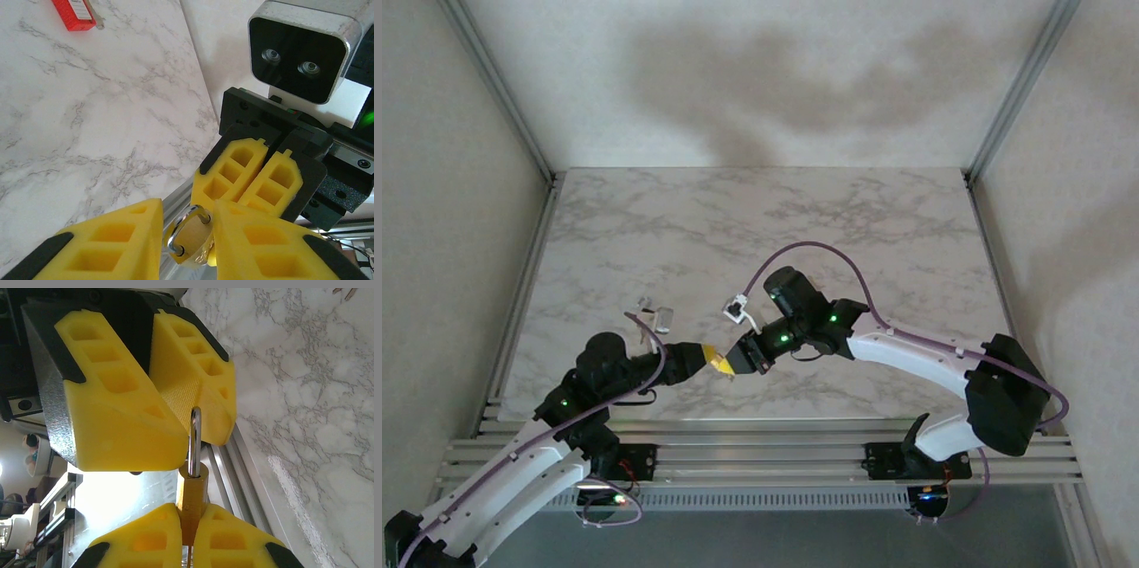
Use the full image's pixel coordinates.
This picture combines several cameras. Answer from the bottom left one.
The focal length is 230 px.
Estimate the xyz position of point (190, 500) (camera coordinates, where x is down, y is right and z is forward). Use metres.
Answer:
(0.023, 0.001, 0.077)

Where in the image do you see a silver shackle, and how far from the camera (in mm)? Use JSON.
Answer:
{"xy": [196, 437], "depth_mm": 76}

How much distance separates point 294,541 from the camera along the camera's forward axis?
21.7cm

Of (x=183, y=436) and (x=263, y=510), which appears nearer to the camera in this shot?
(x=183, y=436)

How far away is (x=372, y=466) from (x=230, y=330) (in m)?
0.260

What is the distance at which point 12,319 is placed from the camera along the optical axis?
94mm

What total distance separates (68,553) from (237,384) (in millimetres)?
621

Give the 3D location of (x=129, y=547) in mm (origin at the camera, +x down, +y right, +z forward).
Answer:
(32, -16, 63)

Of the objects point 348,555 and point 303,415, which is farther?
point 303,415

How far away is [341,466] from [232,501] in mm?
123

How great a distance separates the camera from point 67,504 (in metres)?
0.694

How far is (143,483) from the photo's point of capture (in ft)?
1.401

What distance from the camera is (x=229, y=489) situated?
0.285m

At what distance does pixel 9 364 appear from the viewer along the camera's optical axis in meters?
0.100

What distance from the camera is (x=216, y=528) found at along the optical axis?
0.237 ft

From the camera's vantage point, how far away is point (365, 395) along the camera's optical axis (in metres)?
0.203

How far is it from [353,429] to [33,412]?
0.800 ft

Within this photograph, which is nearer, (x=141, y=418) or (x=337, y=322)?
(x=141, y=418)
